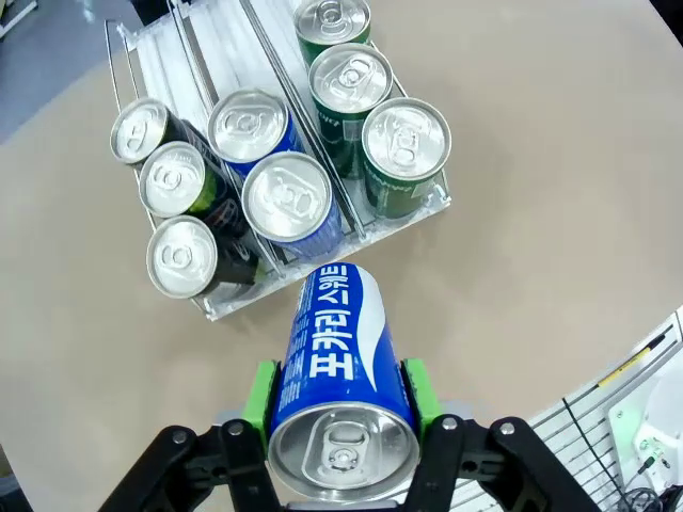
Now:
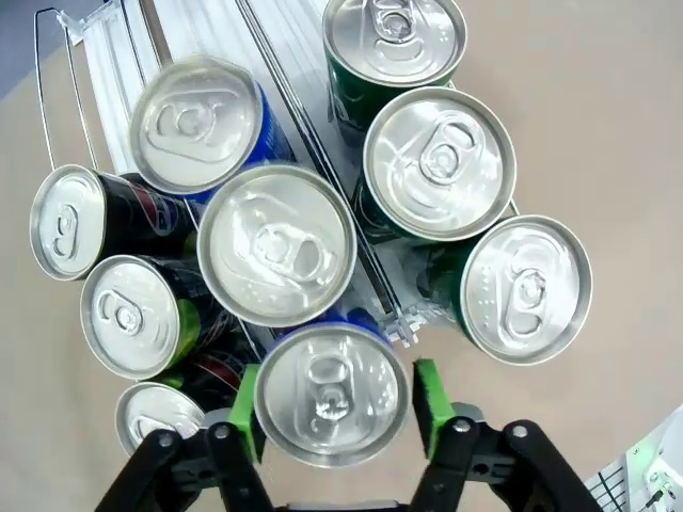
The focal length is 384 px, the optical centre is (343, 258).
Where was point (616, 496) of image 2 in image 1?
[607, 466]
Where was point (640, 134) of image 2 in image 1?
[563, 102]
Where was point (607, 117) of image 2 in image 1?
[531, 91]
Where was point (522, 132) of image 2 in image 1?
[455, 104]
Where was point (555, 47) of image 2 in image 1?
[485, 43]
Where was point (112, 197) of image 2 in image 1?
[170, 117]
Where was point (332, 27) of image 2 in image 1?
[298, 21]
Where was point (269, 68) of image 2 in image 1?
[273, 69]
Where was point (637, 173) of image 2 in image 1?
[561, 131]
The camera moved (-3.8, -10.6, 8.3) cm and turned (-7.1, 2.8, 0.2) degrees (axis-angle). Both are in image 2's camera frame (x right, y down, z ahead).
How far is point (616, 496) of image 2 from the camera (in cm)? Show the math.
Match in image 1: (607, 466)
Lens distortion: too large to triangulate
Estimated depth ≈ 40.1 cm
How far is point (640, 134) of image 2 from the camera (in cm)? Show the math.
Match in image 1: (563, 102)
Lens distortion: too large to triangulate
Estimated depth ≈ 25.5 cm
